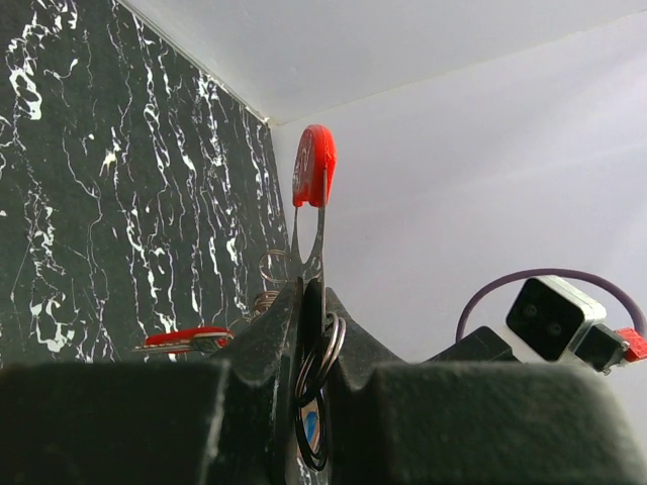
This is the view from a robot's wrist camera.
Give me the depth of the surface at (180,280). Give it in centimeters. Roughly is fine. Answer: 46 cm
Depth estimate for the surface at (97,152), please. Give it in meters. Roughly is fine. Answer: 0.38 m
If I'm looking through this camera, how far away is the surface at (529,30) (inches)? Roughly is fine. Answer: 28 in
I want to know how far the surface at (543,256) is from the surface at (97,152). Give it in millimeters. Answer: 704 mm
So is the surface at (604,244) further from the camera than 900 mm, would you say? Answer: Nope
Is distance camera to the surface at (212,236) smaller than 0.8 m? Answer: Yep
